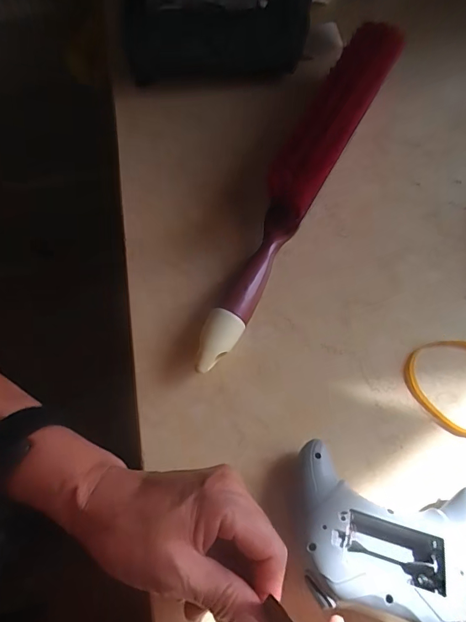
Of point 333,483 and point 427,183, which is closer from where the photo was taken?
point 333,483

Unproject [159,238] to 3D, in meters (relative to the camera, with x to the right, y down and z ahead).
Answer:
(-0.070, -0.070, 0.390)

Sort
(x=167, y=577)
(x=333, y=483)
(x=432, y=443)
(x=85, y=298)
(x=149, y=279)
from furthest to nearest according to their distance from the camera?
(x=85, y=298) > (x=149, y=279) > (x=432, y=443) > (x=333, y=483) > (x=167, y=577)

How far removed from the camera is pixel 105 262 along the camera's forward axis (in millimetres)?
1101

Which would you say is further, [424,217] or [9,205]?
[9,205]

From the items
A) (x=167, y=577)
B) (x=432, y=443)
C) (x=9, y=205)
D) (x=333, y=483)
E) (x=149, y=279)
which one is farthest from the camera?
(x=9, y=205)

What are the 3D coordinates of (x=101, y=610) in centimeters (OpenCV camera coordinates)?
(-23.3, 53.0, 72.0)

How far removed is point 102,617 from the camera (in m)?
0.716

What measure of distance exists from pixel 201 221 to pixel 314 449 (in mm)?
232

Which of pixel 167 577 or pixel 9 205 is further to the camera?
pixel 9 205

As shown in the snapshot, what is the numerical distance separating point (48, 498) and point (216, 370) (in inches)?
5.92

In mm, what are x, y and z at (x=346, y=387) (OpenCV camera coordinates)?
(93, 63, 334)

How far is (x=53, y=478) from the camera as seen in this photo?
24.2cm

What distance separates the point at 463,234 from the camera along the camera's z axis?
1.252 feet

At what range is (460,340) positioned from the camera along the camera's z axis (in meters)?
0.342

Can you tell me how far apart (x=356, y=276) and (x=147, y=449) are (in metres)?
0.234

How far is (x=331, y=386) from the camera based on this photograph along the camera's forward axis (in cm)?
33.5

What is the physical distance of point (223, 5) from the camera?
0.430m

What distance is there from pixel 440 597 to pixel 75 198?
981 millimetres

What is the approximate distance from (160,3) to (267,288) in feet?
1.100

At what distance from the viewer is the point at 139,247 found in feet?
1.268

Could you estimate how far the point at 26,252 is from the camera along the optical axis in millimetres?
1042

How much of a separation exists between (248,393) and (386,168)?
0.266 metres
